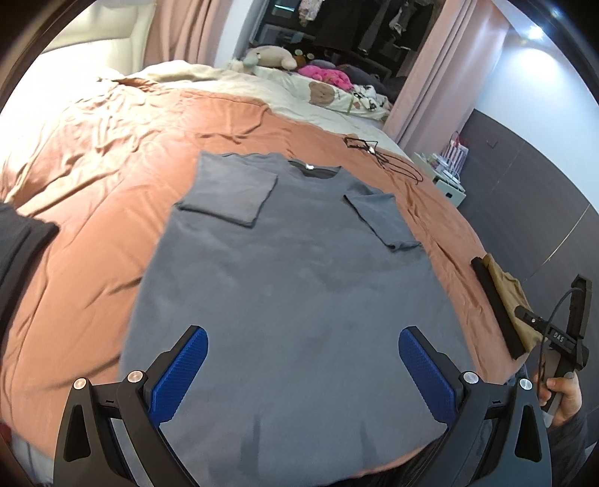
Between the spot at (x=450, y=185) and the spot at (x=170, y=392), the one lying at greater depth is the spot at (x=450, y=185).
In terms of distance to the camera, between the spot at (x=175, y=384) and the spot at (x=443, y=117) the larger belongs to the spot at (x=443, y=117).
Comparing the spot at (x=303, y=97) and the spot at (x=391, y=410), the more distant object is the spot at (x=303, y=97).
